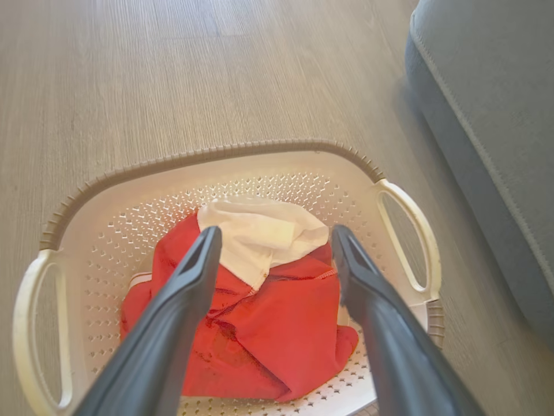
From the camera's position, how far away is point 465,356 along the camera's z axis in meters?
0.375

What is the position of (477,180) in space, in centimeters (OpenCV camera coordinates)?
(27.1, -3.7, 37.2)

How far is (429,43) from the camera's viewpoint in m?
0.396

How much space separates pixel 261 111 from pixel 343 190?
0.250 metres

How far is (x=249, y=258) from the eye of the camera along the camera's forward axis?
0.946 ft

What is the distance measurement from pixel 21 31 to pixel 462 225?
33.27 inches

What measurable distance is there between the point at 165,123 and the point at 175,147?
0.165 ft

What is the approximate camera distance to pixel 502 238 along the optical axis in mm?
357

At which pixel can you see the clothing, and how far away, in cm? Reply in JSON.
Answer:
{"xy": [276, 323], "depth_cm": 27.6}

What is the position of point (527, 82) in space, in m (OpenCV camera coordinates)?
(0.267, -0.134, 0.281)

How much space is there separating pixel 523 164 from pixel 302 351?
314mm

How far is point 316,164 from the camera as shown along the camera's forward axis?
0.300 m

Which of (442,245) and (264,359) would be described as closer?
(264,359)

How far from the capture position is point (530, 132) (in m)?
0.289

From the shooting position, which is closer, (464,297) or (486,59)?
(486,59)

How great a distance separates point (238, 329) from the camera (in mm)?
267

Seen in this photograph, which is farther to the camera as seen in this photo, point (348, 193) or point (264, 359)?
point (348, 193)

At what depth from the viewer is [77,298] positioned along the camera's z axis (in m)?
0.226
